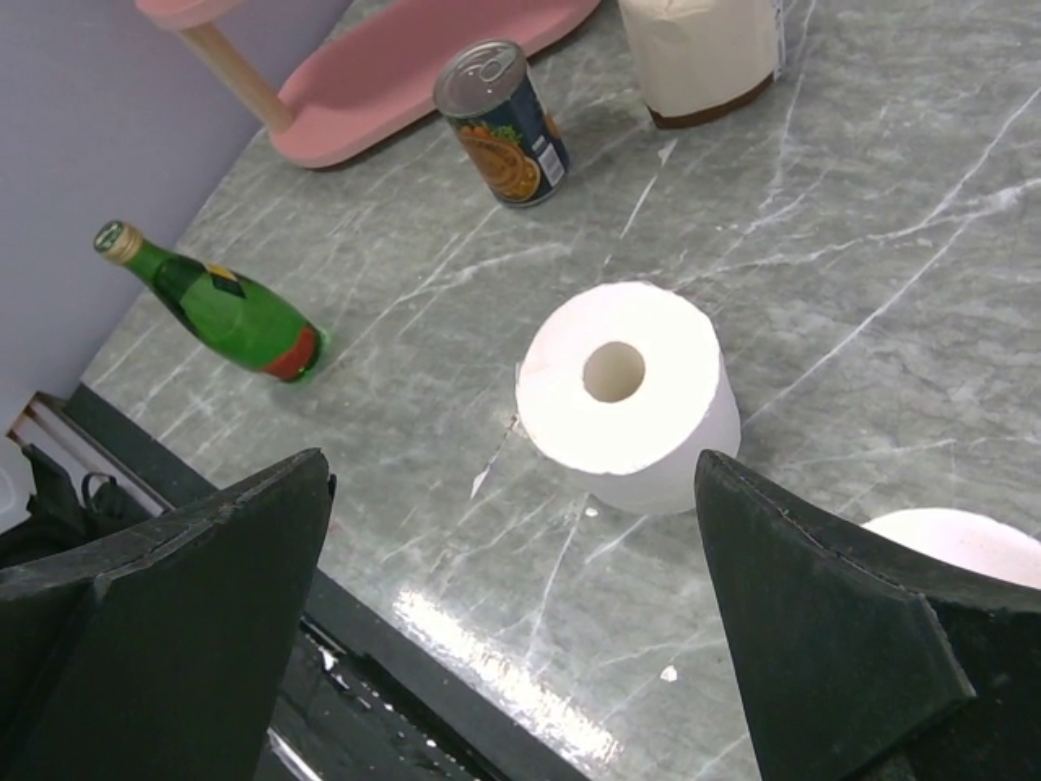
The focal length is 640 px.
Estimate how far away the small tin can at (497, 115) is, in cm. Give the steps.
True span: about 12.6 cm
Opposite edges: (465, 51), (540, 201)
Span in pixels = sqrt((540 - 465)^2 + (201 - 51)^2) = 168 px
Distance from the camera = focal length * true span / span in pixels = 640 * 12.6 / 168 = 48.0 cm
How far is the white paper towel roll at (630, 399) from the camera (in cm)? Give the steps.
True span: about 10.7 cm
Opposite edges: (573, 472), (700, 311)
Span in pixels = sqrt((700 - 573)^2 + (472 - 311)^2) = 205 px
Distance from the camera = focal length * true span / span in pixels = 640 * 10.7 / 205 = 33.4 cm
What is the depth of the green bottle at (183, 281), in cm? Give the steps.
True span: about 18.6 cm
Opposite edges: (103, 228), (312, 367)
Span in pixels = sqrt((312 - 103)^2 + (367 - 228)^2) = 251 px
Distance from the camera = focal length * true span / span in pixels = 640 * 18.6 / 251 = 47.4 cm
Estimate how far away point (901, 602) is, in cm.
6.5
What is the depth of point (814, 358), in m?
0.406
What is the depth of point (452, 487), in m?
0.466
